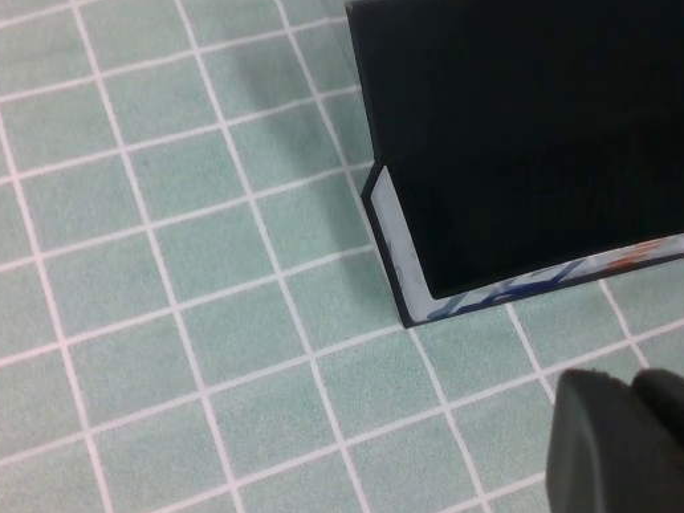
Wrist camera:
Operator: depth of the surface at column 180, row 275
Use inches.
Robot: 14 in
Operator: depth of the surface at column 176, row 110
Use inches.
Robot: 15 in
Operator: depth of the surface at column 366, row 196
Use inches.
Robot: 15 in
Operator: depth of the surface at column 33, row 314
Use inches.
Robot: 13 in
